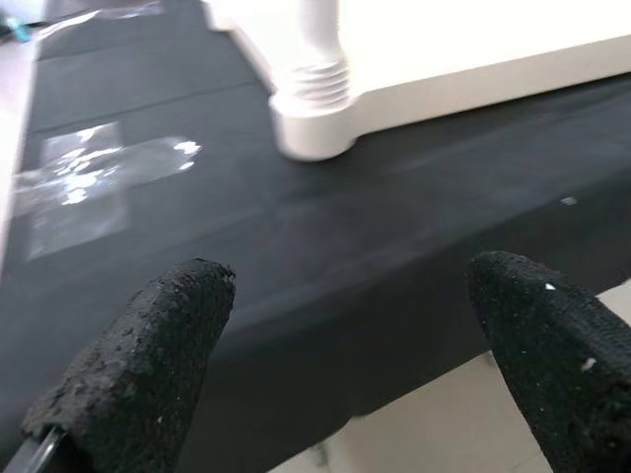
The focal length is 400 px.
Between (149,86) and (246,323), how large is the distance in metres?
0.25

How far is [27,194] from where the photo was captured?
0.815ft

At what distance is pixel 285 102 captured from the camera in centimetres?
22.3

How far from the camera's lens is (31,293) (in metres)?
0.19

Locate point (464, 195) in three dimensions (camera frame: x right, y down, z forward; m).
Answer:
(0.082, -0.024, 0.226)

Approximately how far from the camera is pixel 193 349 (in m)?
0.08

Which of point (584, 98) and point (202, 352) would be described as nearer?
point (202, 352)

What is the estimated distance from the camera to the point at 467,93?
25.9 cm

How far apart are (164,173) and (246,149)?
54 millimetres

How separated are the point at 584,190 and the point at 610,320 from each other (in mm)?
199

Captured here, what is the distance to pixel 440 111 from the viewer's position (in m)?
0.26

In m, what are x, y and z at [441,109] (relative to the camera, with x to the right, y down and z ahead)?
(0.078, -0.083, 0.258)

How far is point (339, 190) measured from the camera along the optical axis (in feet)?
0.75

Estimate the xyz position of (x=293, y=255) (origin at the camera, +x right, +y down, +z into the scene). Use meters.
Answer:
(-0.013, 0.009, 0.201)

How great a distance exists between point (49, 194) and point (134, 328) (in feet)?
0.76

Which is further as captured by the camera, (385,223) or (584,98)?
(584,98)

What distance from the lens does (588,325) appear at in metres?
0.07

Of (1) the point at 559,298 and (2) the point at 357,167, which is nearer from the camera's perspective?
(1) the point at 559,298

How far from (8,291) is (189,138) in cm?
13.7

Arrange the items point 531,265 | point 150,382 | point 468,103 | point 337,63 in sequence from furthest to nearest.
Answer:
point 468,103, point 337,63, point 531,265, point 150,382

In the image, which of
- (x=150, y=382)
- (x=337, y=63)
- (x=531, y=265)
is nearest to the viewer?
(x=150, y=382)

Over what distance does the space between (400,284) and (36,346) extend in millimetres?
166

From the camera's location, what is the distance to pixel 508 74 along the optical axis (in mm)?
263
